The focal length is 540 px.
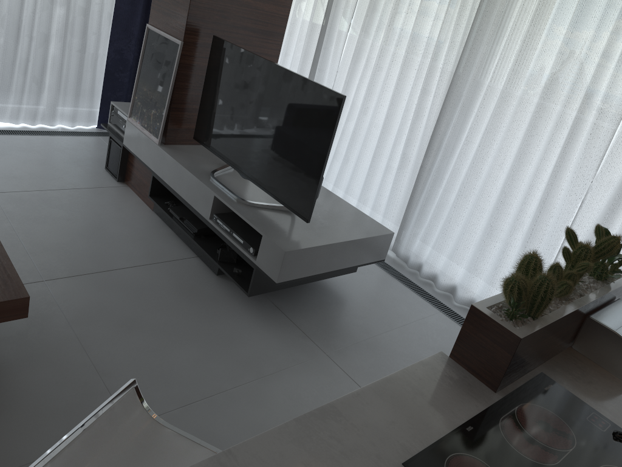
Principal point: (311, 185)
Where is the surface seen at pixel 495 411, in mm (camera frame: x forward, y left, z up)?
(1538, -528, -647)

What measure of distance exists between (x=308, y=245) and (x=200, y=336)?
711mm

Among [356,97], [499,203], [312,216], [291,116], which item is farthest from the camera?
[356,97]

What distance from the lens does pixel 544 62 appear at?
3.23m

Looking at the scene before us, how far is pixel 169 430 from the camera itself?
134 cm

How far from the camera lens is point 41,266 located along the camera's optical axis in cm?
287

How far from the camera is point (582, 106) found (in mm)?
3021

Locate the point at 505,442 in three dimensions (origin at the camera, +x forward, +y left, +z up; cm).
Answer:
(143, -52, -68)

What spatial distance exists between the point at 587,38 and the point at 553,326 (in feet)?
6.67

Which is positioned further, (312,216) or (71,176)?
(71,176)

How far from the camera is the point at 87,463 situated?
1.18 m

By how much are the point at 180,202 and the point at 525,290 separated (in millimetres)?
2615

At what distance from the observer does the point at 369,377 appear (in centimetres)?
273

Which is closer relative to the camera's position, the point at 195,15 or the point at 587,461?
the point at 587,461

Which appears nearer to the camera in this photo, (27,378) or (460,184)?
(27,378)

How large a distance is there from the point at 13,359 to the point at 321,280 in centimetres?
168

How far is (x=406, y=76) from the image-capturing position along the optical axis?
3980 mm

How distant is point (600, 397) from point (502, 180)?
1901mm

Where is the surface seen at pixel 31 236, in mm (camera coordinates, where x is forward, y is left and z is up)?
(3115, 1620, -294)

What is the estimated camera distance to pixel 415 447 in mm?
1334

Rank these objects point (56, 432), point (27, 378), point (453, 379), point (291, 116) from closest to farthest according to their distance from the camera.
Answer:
1. point (453, 379)
2. point (56, 432)
3. point (27, 378)
4. point (291, 116)

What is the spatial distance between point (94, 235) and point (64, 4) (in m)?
2.23

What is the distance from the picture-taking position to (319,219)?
315 centimetres
